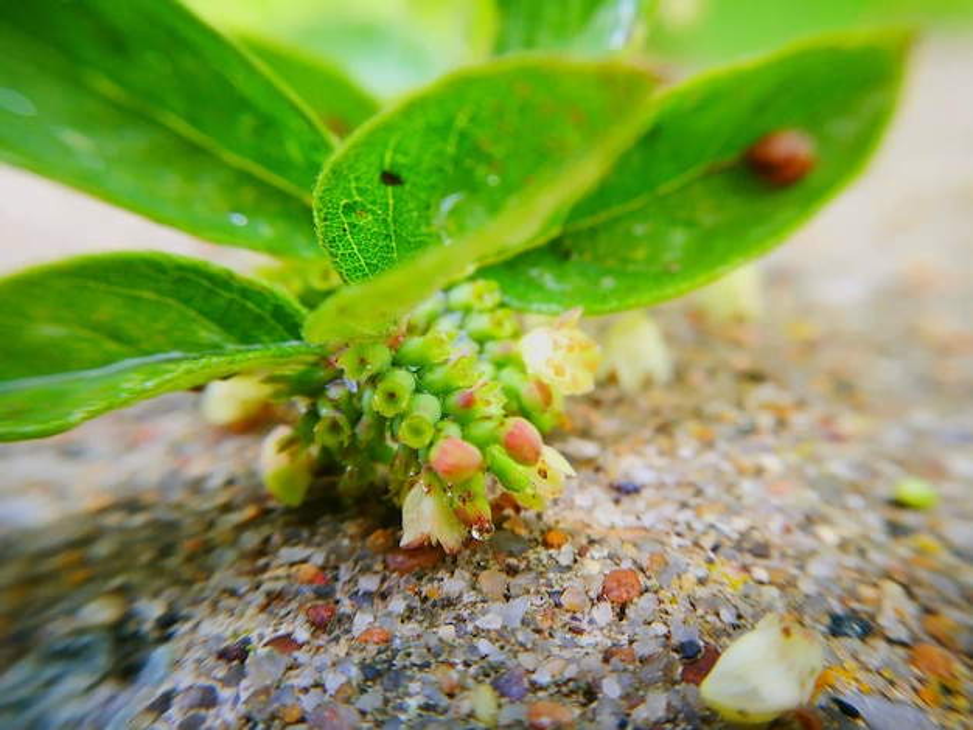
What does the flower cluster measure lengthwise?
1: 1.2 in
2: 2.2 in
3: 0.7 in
3
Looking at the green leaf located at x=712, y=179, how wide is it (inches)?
0.4 in
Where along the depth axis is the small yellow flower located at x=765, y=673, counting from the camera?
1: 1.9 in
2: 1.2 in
1
